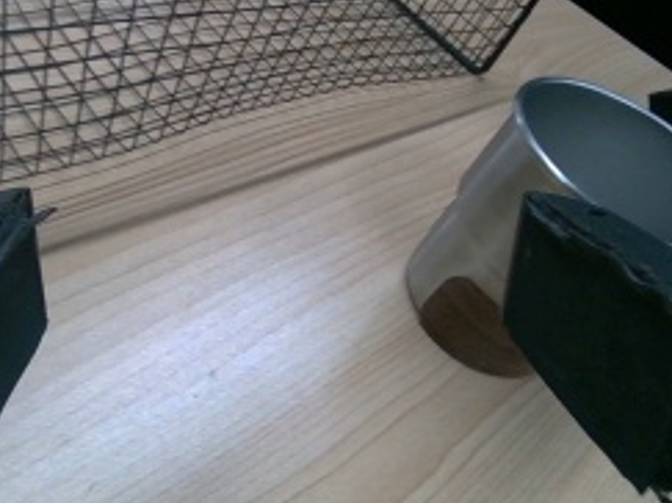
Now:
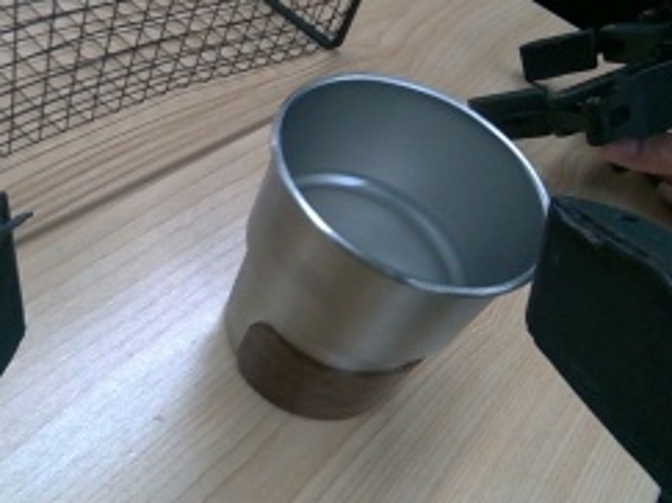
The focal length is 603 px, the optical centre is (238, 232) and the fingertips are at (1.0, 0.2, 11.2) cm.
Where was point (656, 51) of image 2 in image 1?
out of view
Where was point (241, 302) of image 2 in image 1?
[435, 261]
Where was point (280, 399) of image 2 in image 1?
[459, 350]
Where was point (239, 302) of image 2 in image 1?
[430, 262]
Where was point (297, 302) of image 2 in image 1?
[498, 262]
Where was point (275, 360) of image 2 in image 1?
[468, 311]
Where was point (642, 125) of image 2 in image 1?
out of view
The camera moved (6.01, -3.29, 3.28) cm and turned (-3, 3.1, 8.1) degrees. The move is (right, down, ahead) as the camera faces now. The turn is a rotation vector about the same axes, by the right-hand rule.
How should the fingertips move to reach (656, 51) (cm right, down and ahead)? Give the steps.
In image 1: out of view, so can't triangulate
Estimated depth ≈ 27.3 cm
Right of the camera ≈ 19.2 cm
Down from the camera ≈ -8.3 cm
From the fingertips = (right, down, depth) - fingertips = (19.2, -8.3, 27.3) - (1.0, 0.2, 11.2) = (18.2, -8.5, 16.1) cm
Would closing now pinch that exact spot? no
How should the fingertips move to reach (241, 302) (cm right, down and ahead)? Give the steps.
In image 1: (435, 261)
Lens distortion: small
With the camera's turn undone = (435, 261) rotated by (3, -3.1, -8.1) degrees = (399, 204)
Disparity in x = 399 - 241 = 158 px
Pixels from centre = 399 - 238 = 161 px
Depth = (focal length * move right - pixels from centre * move ahead) / disparity = (603 * 6.01 - 161 * 3.28) / 158 = (3624.03 - 528.08) / 158 = 3095.95 / 158 = 19.6 cm
Right of the camera = (x - centre x) * depth / focal length = (241 - 238) * 19.6 / 603 = 0.1 cm
Down from the camera = (y - centre y) * depth / focal length = (302 - 232) * 19.6 / 603 = 2.3 cm
From the fingertips = (right, down, depth) - fingertips = (0.1, 2.3, 19.6) - (1.0, 0.2, 11.2) = (-0.9, 2.1, 8.4) cm
Would closing now pinch that exact spot? no
